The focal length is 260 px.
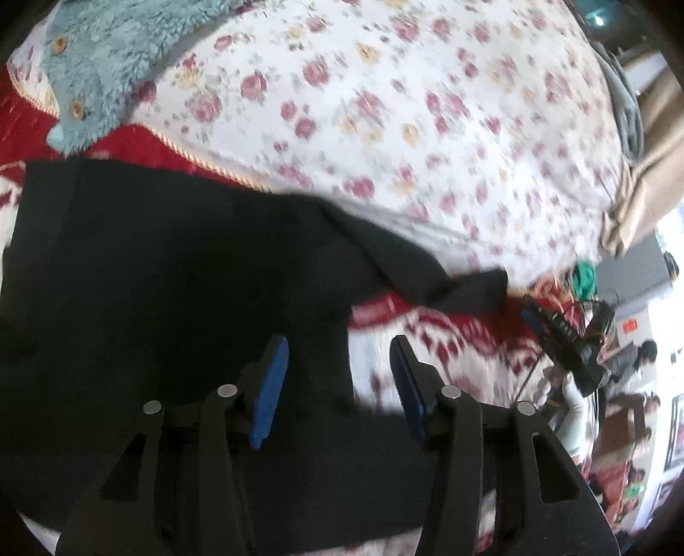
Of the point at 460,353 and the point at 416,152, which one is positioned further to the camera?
the point at 460,353

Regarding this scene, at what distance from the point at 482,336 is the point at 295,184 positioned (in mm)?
363

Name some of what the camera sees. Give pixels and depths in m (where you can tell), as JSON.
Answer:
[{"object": "cuff", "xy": [478, 290], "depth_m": 0.361}, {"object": "white floral bedspread", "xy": [405, 107], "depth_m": 0.232}, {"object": "black pants", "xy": [163, 274]}]

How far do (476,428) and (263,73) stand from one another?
0.285 meters

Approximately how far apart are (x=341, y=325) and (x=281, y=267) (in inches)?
2.68

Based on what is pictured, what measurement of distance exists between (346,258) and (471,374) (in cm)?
23.5

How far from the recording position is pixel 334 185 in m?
0.269

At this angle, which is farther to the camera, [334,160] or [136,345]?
[334,160]

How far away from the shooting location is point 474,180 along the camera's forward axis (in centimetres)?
29.9

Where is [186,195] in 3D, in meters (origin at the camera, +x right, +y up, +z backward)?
(-0.122, 0.068, -0.178)

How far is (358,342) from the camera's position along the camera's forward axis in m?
0.221

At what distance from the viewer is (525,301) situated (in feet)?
1.037

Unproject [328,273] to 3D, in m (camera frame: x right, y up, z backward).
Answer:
(-0.008, 0.005, -0.217)

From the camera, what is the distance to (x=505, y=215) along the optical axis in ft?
1.125

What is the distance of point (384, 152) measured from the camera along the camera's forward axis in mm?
254

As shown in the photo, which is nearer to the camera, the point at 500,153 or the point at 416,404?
the point at 416,404

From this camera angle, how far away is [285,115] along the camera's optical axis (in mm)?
212

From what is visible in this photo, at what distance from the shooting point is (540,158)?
12.38 inches
